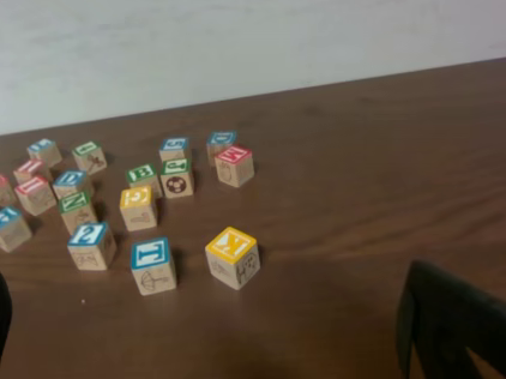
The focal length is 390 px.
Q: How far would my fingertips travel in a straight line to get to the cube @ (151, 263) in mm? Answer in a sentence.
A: The gap between the jaw tips and the cube @ (151, 263) is about 210 mm.
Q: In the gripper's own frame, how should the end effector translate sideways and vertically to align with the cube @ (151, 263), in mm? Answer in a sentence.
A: To center the cube @ (151, 263) on the tool axis, the gripper moves 36 mm left and 123 mm down.
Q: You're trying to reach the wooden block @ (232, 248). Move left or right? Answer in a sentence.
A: For alignment with the wooden block @ (232, 248), the direction of travel is right.
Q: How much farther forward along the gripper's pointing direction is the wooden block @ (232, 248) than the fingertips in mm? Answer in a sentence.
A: Measured along the approach axis, the fingertips are short of the wooden block @ (232, 248) by 169 mm.
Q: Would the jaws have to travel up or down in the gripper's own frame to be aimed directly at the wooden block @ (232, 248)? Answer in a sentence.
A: In the tool frame, pointing straight at the wooden block @ (232, 248) requires the gripper to move down.
